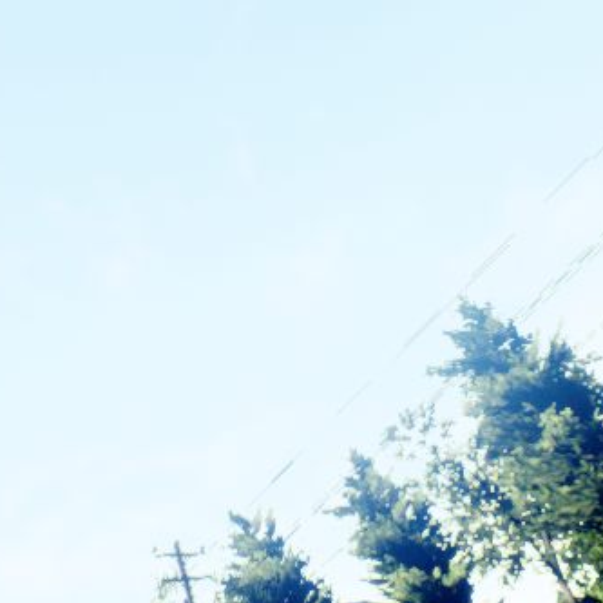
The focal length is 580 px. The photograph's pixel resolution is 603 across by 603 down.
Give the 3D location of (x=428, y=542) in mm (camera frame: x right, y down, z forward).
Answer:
(3169, 6175, 14780)

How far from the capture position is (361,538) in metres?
16.1

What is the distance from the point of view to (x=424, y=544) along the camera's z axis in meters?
14.9

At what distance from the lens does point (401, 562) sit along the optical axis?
15605 millimetres

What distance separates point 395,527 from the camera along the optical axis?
52.3 feet

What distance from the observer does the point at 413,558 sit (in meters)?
15.6

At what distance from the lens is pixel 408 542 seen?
15.3 metres

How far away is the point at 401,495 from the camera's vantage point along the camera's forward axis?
16024 millimetres

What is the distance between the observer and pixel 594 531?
12.5 m

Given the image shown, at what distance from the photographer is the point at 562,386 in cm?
1354
